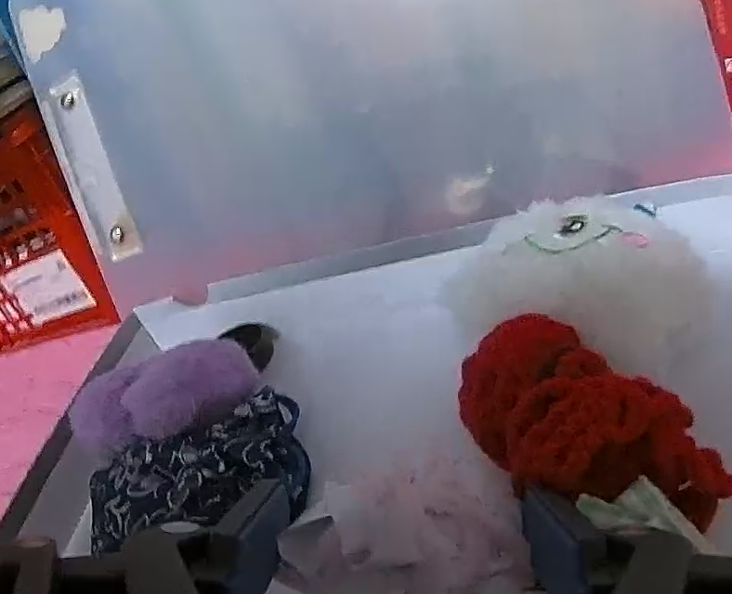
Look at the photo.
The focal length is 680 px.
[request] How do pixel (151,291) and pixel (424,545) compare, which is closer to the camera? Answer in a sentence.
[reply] Of the two, pixel (151,291) and pixel (424,545), the one nearest the camera is pixel (424,545).
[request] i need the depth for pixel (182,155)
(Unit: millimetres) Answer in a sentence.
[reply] The distance between the camera and pixel (182,155) comes out to 321 millimeters.
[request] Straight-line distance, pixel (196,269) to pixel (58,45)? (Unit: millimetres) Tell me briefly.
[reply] From pixel (196,269) to pixel (58,45) it is 138 millimeters.
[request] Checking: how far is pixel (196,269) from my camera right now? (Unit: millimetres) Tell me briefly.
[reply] The z-distance from the camera to pixel (196,269) is 336 millimeters.
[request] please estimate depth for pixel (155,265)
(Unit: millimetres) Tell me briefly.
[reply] In camera coordinates, pixel (155,265) has a depth of 338 millimeters.
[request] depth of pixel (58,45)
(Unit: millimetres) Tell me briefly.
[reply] The picture puts pixel (58,45) at a depth of 311 millimeters.
